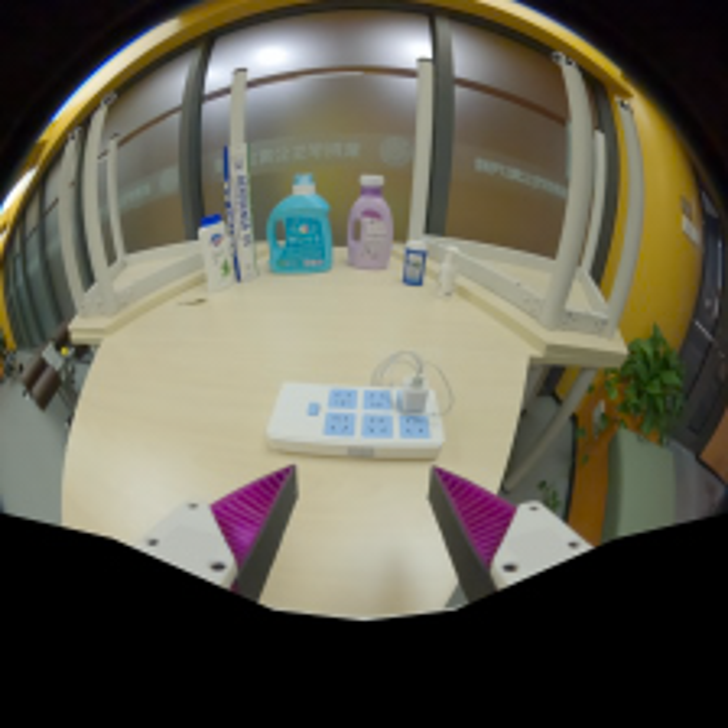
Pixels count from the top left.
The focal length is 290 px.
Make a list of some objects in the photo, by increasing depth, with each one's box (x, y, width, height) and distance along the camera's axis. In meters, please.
white charger plug: [400, 374, 29, 39], 0.315 m
white power strip: [266, 384, 179, 74], 0.324 m
small white bottle: [198, 214, 36, 78], 0.585 m
small white bottle: [439, 247, 19, 49], 0.613 m
blue detergent bottle: [266, 172, 66, 101], 0.653 m
small blue bottle: [403, 240, 23, 46], 0.659 m
purple detergent bottle: [348, 176, 45, 94], 0.692 m

